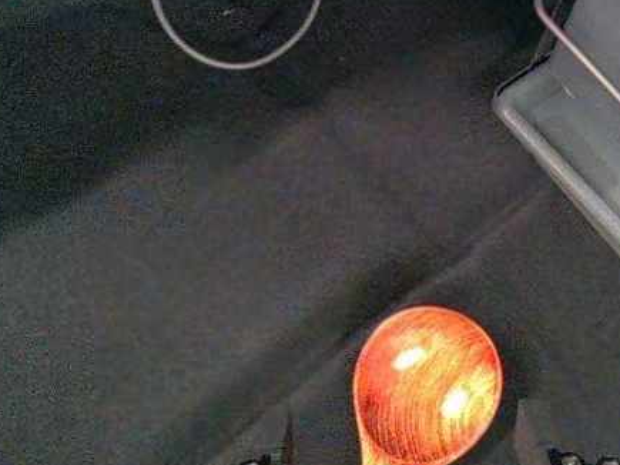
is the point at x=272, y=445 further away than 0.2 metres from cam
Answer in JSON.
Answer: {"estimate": false}
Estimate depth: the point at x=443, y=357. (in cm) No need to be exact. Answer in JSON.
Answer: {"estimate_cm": 24}
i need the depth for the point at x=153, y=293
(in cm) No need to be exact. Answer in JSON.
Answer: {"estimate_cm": 29}
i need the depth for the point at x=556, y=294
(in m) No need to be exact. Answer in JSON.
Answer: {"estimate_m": 0.26}
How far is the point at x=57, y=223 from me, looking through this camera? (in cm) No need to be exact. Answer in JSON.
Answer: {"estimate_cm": 30}
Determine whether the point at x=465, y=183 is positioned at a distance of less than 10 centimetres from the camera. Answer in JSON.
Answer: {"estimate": false}
